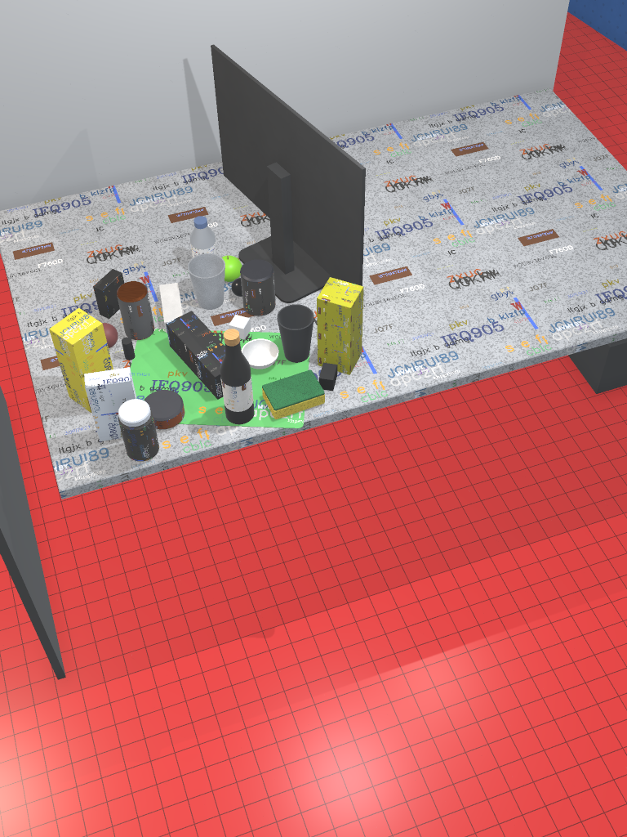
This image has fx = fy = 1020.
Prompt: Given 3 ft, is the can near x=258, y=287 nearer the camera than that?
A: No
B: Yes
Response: A

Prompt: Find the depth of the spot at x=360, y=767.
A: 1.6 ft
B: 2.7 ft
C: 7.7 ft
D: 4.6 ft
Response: C

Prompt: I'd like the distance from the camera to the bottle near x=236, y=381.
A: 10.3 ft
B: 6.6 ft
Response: B

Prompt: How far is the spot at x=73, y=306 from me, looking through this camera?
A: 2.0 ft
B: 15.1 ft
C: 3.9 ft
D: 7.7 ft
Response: D

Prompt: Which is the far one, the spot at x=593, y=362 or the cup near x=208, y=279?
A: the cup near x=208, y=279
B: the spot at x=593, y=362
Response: B

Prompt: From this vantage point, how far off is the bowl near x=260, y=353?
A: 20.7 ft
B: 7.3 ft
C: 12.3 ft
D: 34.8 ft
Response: B

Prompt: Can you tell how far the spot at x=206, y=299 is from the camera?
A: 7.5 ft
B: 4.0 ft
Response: A

